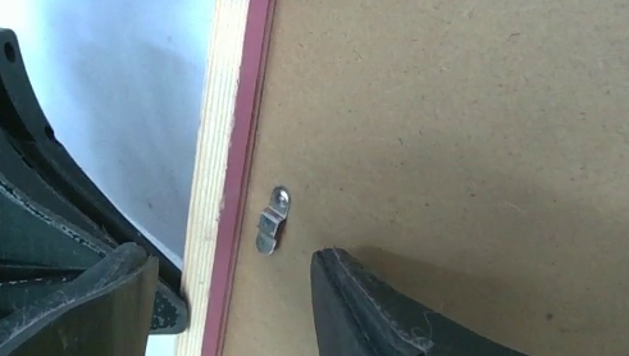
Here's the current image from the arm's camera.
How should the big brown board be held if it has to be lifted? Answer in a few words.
Firmly, by its edges

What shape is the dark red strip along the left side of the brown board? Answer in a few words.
Long, narrow and straight

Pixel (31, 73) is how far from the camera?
0.291 metres

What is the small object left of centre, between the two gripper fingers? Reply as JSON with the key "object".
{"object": "small bent metal clip"}

